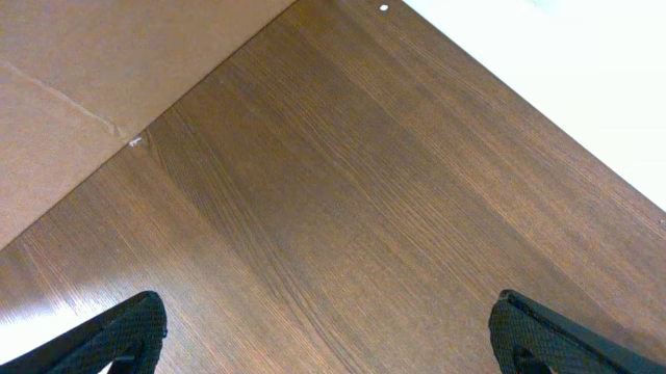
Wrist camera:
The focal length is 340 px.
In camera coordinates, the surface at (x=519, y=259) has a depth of forty-two centimetres.
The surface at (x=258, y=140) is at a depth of forty-seven centimetres.
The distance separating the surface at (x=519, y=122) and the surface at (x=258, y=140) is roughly thirty-six centimetres.
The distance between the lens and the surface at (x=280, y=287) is forty-two centimetres.
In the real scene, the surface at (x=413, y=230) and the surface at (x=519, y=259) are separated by thirteen centimetres, point to point.
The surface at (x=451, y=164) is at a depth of forty-five centimetres.
